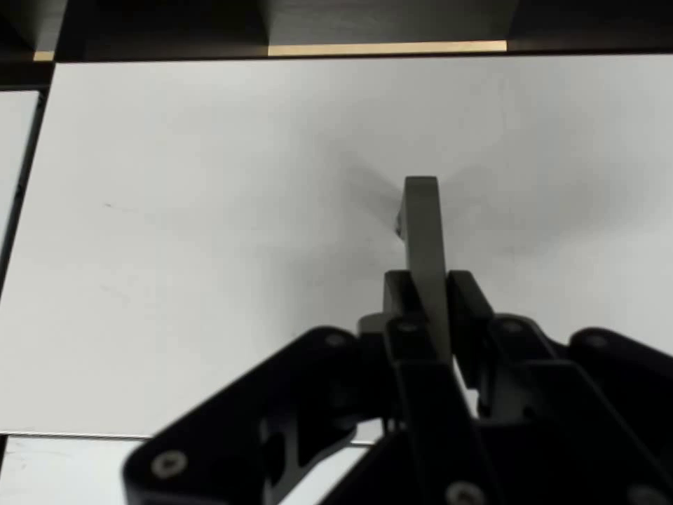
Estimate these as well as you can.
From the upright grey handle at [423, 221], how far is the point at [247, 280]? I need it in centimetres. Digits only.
7.3
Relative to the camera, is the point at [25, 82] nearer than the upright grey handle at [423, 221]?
no
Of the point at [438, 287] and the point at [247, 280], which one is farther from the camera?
point at [247, 280]
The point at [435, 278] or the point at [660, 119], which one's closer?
point at [435, 278]
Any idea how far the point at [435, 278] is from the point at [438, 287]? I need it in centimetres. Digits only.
0.4
